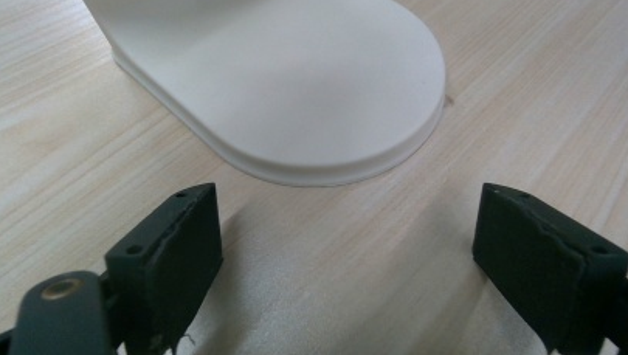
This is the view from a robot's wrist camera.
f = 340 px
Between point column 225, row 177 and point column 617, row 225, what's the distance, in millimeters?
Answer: About 127 millimeters.
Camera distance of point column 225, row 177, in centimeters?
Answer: Roughly 11.7 centimeters.
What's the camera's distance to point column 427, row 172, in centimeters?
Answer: Its depth is about 11.6 centimeters.
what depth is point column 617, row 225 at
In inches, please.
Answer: It's roughly 4.1 inches from the lens.
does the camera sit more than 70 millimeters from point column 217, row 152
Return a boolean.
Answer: True
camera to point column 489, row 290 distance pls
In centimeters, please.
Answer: Approximately 9.6 centimeters.
